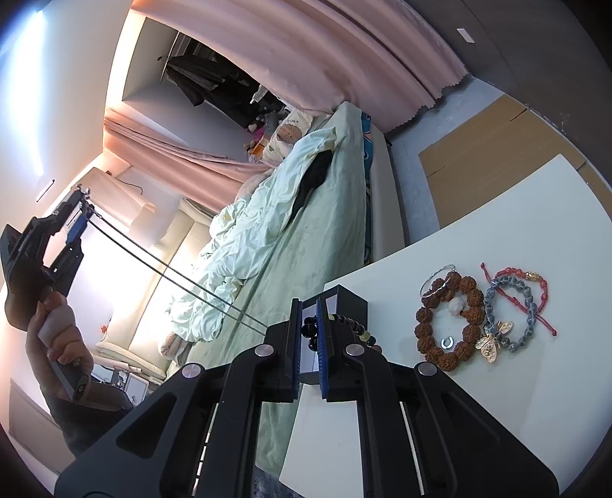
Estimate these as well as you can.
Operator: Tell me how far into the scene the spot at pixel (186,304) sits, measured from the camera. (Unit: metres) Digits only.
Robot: 1.3
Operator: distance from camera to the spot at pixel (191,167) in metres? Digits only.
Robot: 2.1
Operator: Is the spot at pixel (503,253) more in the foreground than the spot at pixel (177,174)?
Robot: Yep.
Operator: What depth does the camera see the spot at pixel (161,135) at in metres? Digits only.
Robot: 1.9
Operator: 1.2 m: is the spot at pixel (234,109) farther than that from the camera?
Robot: Yep.
